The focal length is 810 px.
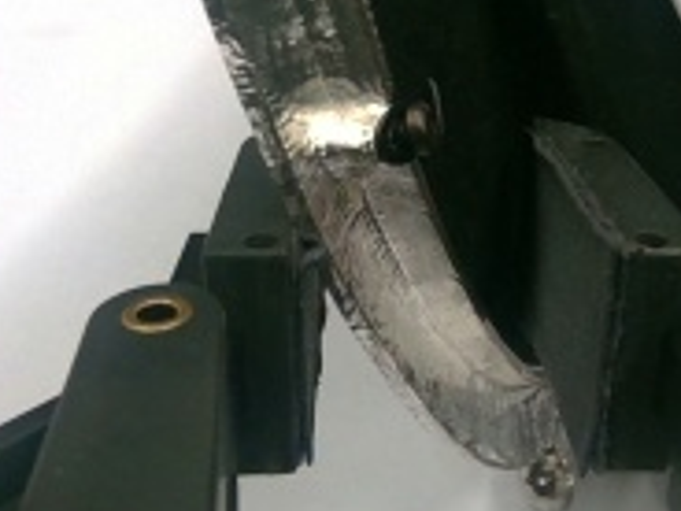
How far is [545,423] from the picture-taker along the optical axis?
0.10 metres

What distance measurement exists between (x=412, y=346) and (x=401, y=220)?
0.01m

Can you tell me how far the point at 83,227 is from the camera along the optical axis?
0.683 feet

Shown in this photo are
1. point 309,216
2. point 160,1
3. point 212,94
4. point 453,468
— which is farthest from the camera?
point 160,1

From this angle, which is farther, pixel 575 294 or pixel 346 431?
pixel 346 431

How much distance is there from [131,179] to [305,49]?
14.7cm

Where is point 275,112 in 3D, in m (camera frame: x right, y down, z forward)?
(-0.007, -0.015, 0.083)

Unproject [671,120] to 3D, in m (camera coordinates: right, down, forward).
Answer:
(0.052, -0.021, 0.124)

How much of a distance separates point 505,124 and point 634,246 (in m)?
0.03

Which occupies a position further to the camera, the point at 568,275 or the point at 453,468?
the point at 453,468

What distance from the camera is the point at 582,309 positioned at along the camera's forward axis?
0.285 feet

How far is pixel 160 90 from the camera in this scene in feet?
0.80

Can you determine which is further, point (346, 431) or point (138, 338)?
point (346, 431)

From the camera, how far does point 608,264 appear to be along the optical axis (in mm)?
80

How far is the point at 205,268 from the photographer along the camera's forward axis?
83 mm

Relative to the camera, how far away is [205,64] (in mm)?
253

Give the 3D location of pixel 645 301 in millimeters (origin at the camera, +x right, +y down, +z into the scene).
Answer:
(31, 5, 80)

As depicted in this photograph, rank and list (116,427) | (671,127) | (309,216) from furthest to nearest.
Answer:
(671,127), (309,216), (116,427)

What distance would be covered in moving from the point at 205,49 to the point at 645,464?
0.679ft

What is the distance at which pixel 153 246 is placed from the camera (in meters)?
0.20

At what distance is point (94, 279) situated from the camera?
0.20 metres
